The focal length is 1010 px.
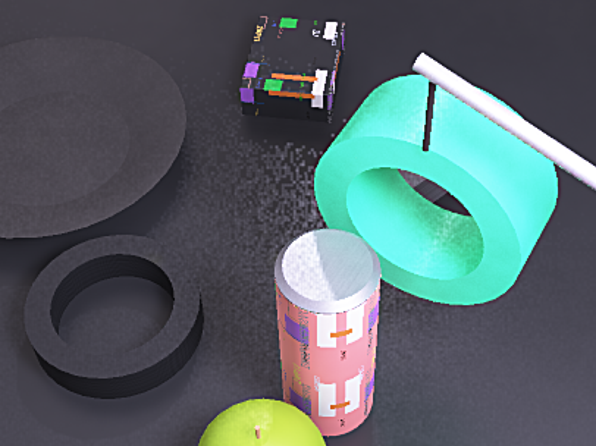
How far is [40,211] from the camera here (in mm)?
695

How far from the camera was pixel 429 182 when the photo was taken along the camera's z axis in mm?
678

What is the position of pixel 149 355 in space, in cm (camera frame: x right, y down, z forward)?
(-8.8, 7.9, 59.9)

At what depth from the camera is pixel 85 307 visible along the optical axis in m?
0.652

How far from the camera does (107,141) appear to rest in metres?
0.740

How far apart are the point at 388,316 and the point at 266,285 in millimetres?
82

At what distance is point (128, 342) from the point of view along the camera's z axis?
0.634 metres

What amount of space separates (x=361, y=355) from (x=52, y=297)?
212 mm

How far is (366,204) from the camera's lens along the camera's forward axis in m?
0.538

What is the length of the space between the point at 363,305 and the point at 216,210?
0.232m

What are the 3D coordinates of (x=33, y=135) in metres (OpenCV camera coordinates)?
(-0.193, -0.064, 0.746)

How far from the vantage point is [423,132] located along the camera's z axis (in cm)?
46.7

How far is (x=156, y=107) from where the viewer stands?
74.7 centimetres

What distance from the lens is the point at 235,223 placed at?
69.3 cm

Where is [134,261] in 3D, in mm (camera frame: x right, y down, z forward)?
(-105, 25, 653)

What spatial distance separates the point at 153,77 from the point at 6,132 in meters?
0.115
